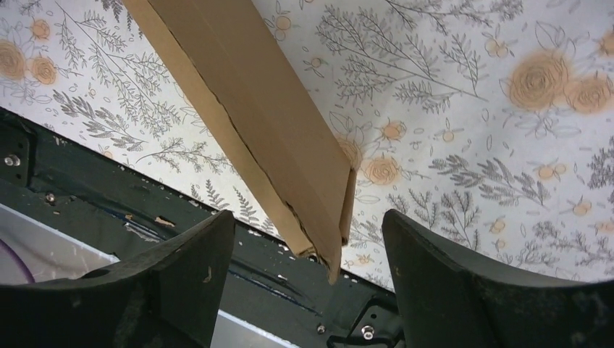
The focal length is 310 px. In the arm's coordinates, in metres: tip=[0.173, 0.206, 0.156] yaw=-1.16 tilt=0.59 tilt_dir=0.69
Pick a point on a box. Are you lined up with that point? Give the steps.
Box: pixel (258, 128)
Where the gripper would land: (313, 204)
Error right in the image ≈ -0.028 m
Error up in the image ≈ 0.039 m
Image right, in the arm's axes = (cos(yaw), sin(yaw)) = (cos(-1.16), sin(-1.16)) = (0.399, -0.917)
Image up, in the arm's axes = (-sin(yaw), cos(yaw)) = (0.917, 0.399)
Move = error right × image right + error up × image up = -0.028 × (0.399, -0.917) + 0.039 × (0.917, 0.399) = (0.025, 0.041) m
Goal = tip + move = (0.173, 0.206) + (0.025, 0.041) = (0.198, 0.247) m
Length of the move = √(0.025² + 0.041²) = 0.048 m
Lined up (within 0.02 m)? 0.048 ≥ 0.02, so no
